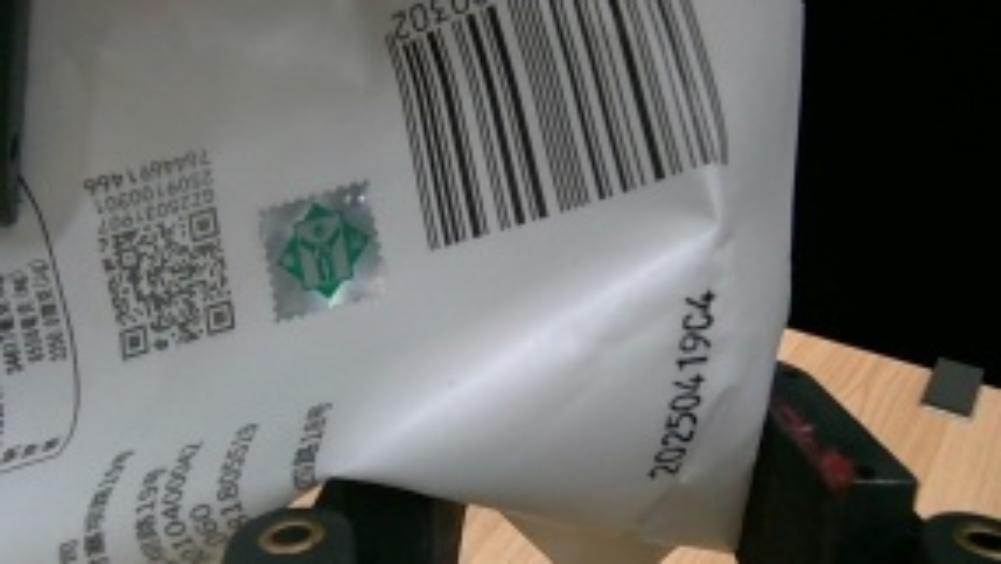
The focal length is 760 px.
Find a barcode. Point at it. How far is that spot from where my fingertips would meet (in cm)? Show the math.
Where the fingertips would meet: pixel (583, 422), depth ≈ 11.4 cm
Barcode: pixel (558, 82), depth ≈ 7.3 cm
Ahead = object depth - fingertip depth = 7.3 - 11.4 = -4.1 cm
Right of the fingertips ≈ -0.6 cm
Down from the fingertips ≈ -3.5 cm
Straight-line distance = sqrt(ahead^2 + right^2 + down^2) = sqrt((-4.1)^2 + (-0.6)^2 + (-3.5)^2) = 5.4 cm
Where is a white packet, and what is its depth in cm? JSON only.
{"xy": [390, 257], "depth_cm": 7.8}
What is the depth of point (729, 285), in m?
0.073
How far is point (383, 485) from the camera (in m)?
0.077
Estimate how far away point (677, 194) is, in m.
0.071
